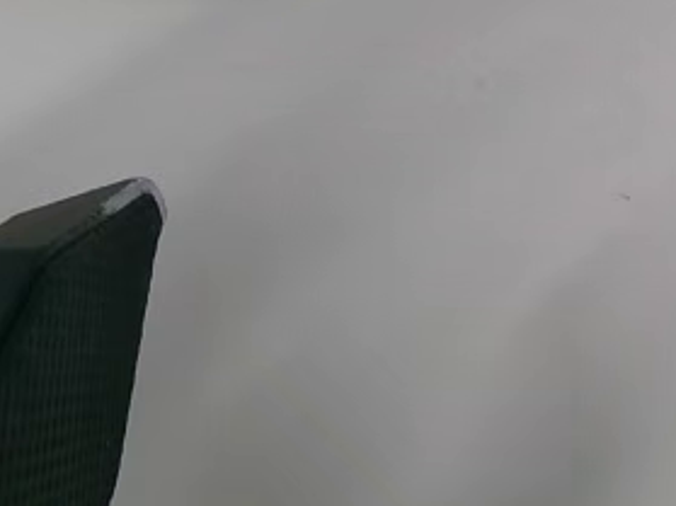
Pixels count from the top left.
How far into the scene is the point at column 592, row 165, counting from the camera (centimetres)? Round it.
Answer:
14 cm
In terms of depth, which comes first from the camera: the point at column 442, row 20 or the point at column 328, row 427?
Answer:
the point at column 328, row 427
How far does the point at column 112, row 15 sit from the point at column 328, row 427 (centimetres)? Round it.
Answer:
7 cm
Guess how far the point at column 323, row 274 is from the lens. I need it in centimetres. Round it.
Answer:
13 cm
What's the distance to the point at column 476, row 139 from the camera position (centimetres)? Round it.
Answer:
14 cm
